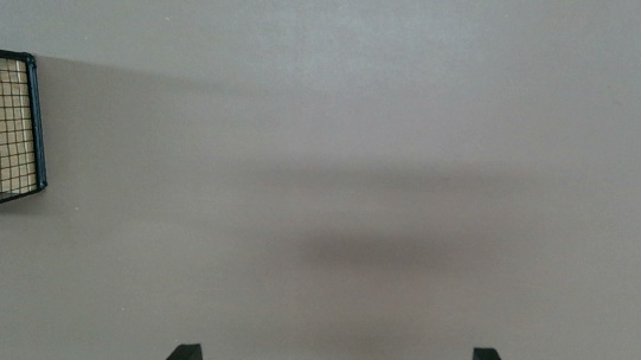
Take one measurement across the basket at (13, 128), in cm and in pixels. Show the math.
Actual size ≈ 16.2 cm
Edge pixels: (18, 52), (18, 197)
Size in the image = 197 − 52 = 145 px
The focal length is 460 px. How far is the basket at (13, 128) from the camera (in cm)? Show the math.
Distance from the camera = focal length × actual size ÷ size in the image = 460 × 16.2 ÷ 145 = 51.4 cm
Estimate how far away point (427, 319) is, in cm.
59.1
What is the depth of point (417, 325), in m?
0.592
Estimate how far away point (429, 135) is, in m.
0.541
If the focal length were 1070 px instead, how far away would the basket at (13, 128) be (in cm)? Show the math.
Distance from the camera = focal length × actual size ÷ size in the image = 1070 × 16.2 ÷ 145 = 119.5 cm
